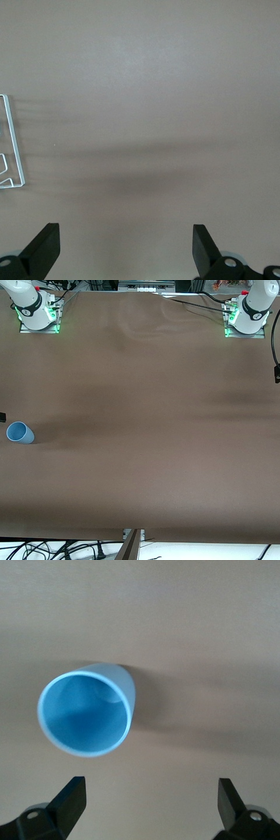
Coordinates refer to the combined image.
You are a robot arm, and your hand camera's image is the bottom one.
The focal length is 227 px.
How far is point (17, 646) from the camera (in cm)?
27.2
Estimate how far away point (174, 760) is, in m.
0.328
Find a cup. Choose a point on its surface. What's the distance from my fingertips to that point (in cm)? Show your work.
Where the fingertips would meet: at (154, 783), depth ≈ 16.4 cm
Cup: at (89, 710), depth ≈ 26.6 cm
Ahead = object depth - fingertip depth = 26.6 - 16.4 = 10.2 cm
Right of the fingertips ≈ -8.4 cm
Down from the fingertips ≈ -4.8 cm
Distance = sqrt(ahead^2 + right^2 + down^2) = sqrt(10.2^2 + (-8.4)^2 + (-4.8)^2) = 14.1 cm
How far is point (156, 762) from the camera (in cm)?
32.9
